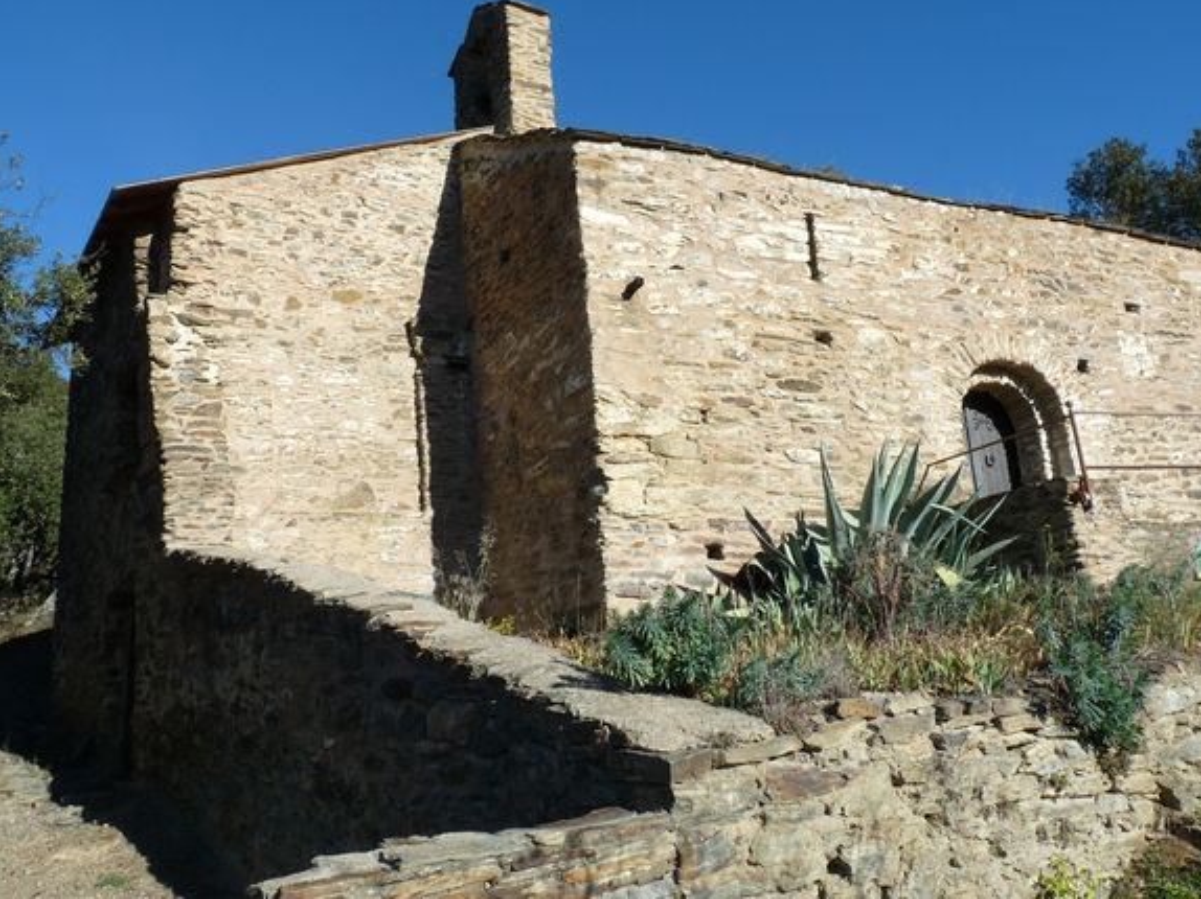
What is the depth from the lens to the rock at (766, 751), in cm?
521.5
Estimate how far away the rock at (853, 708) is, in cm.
577.1
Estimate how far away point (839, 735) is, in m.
5.586
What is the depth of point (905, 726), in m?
5.926
